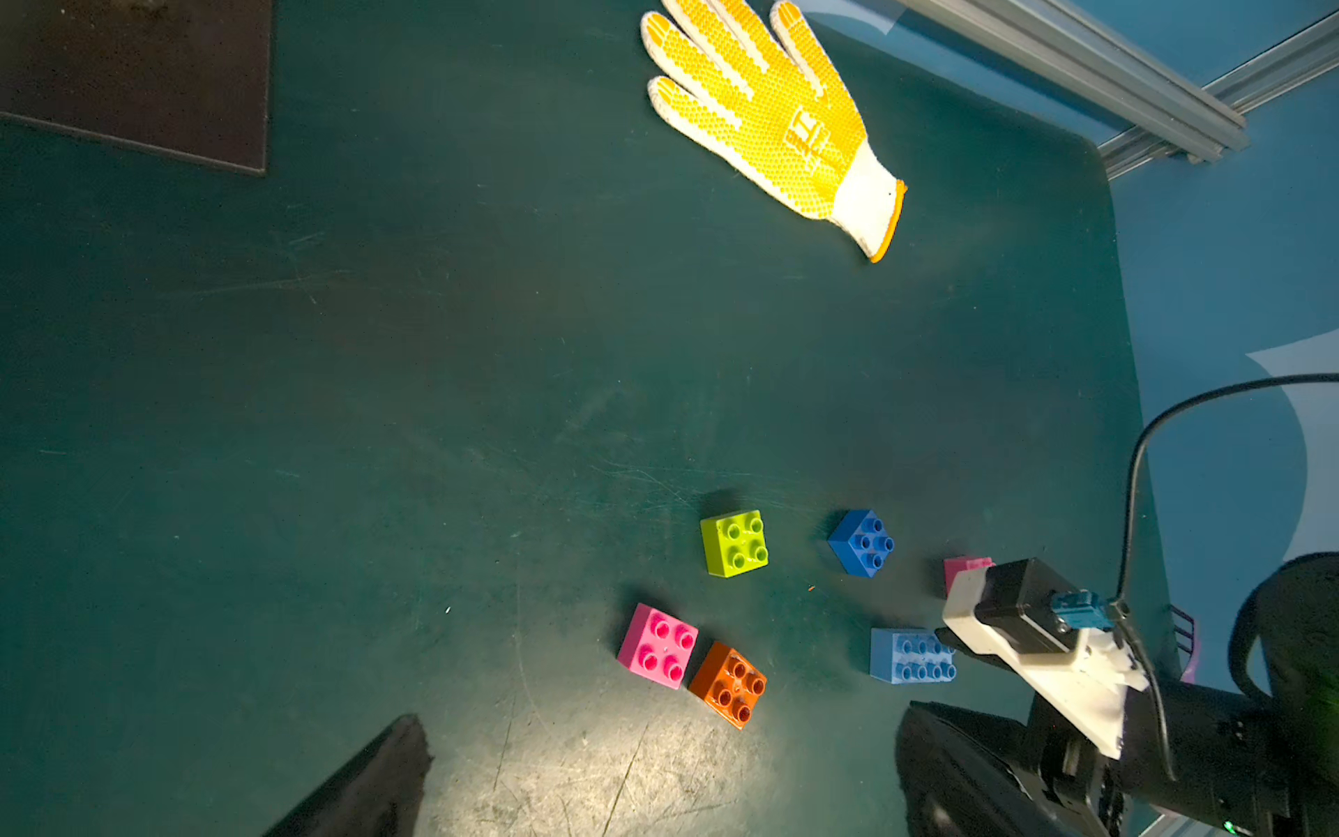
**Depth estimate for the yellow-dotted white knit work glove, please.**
31.3 centimeters

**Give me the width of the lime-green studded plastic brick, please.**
3.6 centimeters

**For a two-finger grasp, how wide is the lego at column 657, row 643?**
3.6 centimeters

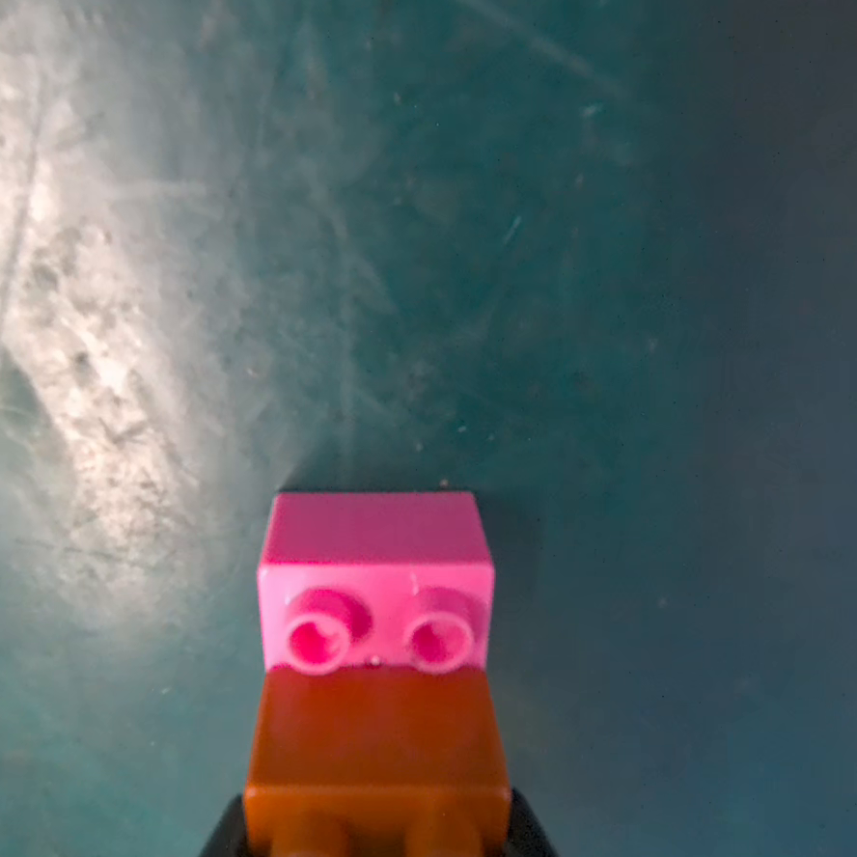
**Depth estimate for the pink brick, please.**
8.2 centimeters

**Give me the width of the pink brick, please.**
3.0 centimeters

